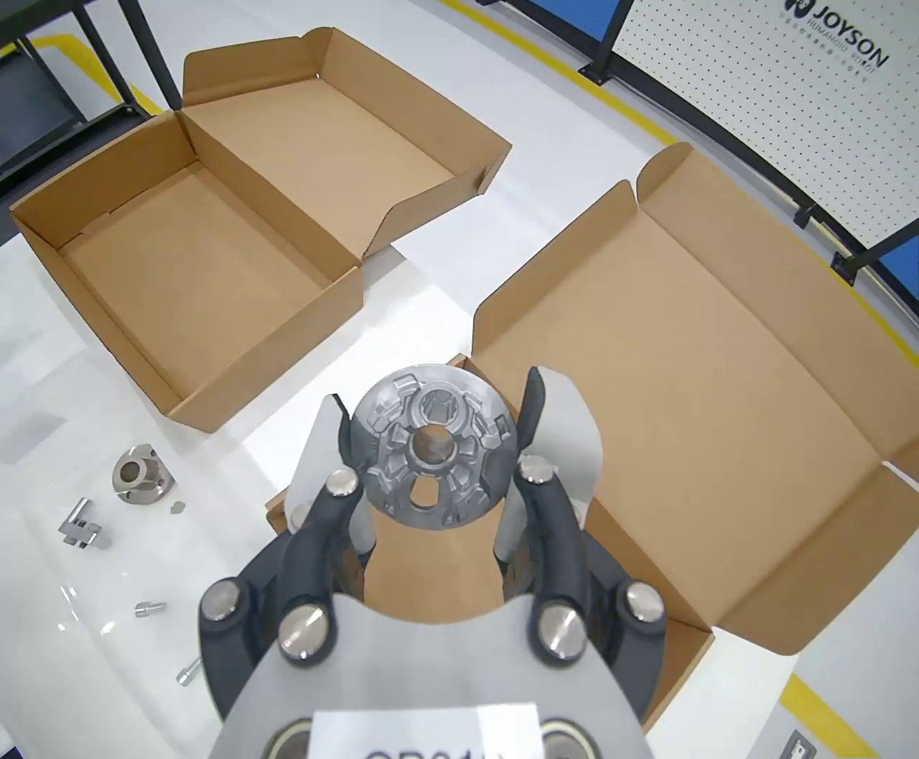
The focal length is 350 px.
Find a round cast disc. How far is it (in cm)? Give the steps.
Location: (434, 447)
Opposite edges: (427, 365), (442, 528)
Size in pixels = sqrt((442 - 427)**2 + (528 - 365)**2) = 164 px
Actual size ~ 5.4 cm
Distance = focal length * actual size / size in pixels = 350 * 5.4 / 164 = 11.5 cm
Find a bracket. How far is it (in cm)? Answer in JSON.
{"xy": [81, 531], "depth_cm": 29.0}
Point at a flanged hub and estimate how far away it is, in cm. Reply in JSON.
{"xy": [141, 477], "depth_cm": 29.7}
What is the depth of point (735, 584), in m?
0.270
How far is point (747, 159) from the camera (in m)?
1.309
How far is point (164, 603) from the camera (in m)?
0.290
